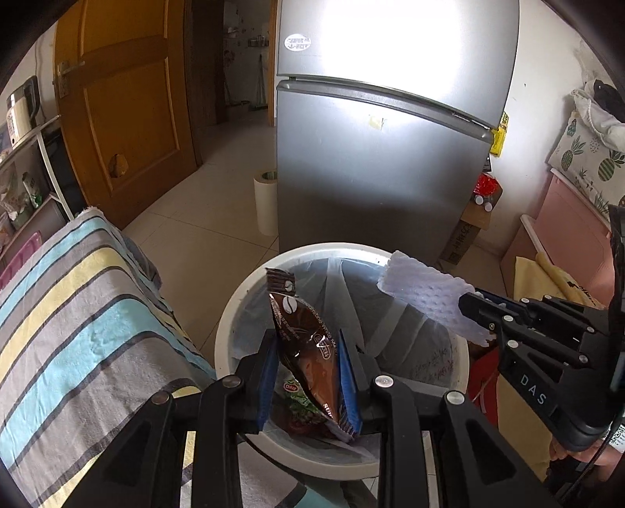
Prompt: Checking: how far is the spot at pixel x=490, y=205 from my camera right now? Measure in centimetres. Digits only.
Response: 66.4

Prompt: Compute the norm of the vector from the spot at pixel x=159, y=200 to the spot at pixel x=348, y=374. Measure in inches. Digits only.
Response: 56.9

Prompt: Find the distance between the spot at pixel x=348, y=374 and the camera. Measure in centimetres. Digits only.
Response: 8.7

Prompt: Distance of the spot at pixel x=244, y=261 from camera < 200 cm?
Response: yes

